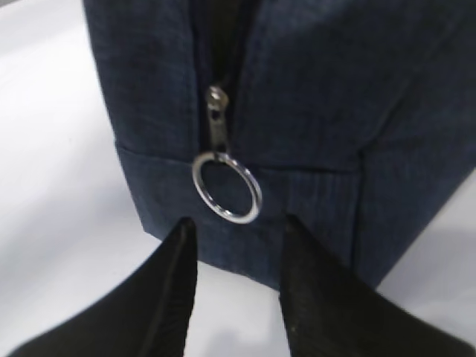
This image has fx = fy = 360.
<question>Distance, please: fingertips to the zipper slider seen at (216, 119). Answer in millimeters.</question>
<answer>41 millimeters</answer>
